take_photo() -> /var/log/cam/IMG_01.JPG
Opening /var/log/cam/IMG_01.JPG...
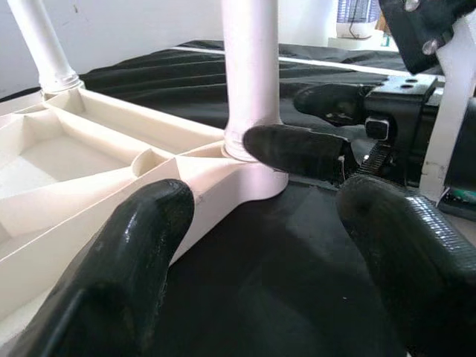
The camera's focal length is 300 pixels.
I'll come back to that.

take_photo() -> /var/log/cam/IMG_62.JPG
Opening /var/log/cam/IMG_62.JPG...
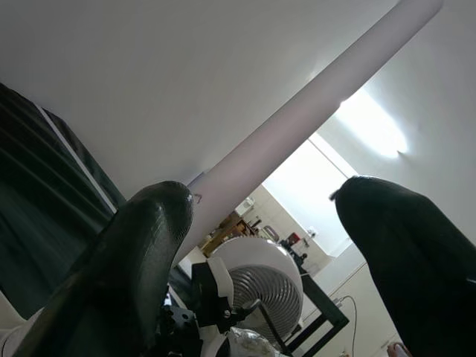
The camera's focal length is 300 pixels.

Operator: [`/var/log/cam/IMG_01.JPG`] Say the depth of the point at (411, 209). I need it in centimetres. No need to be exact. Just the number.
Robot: 7
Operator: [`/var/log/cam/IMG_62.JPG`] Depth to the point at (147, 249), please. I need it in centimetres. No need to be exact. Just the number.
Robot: 7
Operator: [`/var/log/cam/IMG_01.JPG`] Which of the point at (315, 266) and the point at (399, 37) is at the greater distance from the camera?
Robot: point at (315, 266)
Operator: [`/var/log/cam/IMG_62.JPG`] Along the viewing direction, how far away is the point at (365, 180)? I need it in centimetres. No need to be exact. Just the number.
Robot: 9
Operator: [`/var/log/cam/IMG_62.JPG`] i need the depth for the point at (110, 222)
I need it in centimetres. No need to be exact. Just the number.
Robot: 7
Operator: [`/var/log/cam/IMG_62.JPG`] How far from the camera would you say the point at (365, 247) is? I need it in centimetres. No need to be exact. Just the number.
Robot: 9
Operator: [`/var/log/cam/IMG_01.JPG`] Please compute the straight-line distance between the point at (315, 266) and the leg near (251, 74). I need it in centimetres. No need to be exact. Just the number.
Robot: 12
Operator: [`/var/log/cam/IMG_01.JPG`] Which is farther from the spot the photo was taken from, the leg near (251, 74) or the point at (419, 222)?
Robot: leg near (251, 74)
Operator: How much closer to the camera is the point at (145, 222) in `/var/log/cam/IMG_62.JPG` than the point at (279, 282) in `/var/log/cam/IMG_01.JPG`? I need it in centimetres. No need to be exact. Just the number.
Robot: 10
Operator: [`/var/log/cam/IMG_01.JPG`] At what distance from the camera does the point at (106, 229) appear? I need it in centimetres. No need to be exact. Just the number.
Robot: 7
